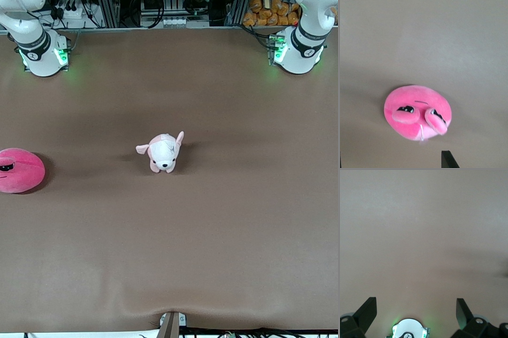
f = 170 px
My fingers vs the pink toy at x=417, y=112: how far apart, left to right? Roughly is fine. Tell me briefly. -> Probably 5 centimetres to the right.
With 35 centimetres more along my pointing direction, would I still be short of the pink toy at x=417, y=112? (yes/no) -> No.
